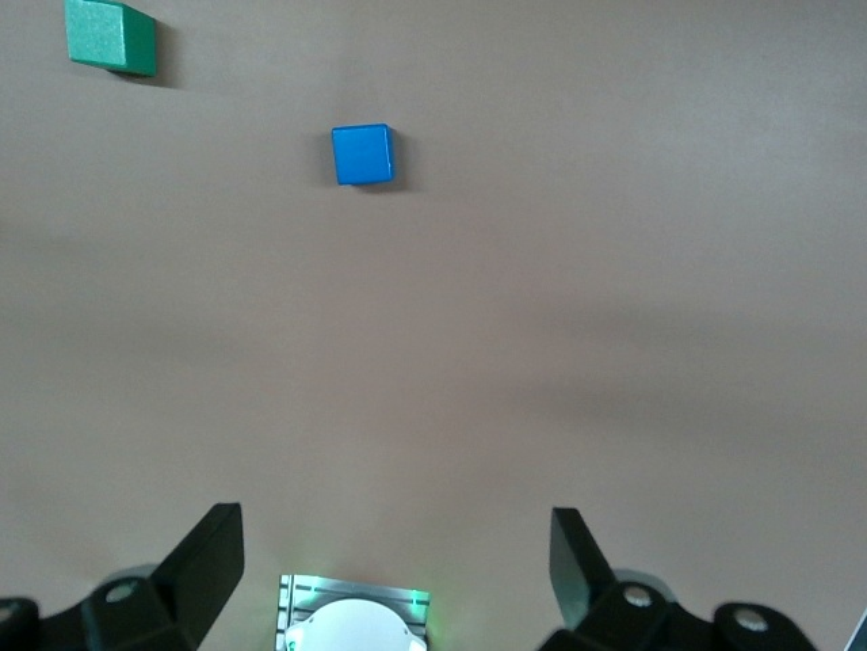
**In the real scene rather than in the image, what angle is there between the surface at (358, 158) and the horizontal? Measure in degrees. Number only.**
1

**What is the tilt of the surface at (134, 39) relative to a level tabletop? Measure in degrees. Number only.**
85

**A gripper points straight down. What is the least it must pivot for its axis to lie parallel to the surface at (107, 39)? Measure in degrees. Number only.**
88

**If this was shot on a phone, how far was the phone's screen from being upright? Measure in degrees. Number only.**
72

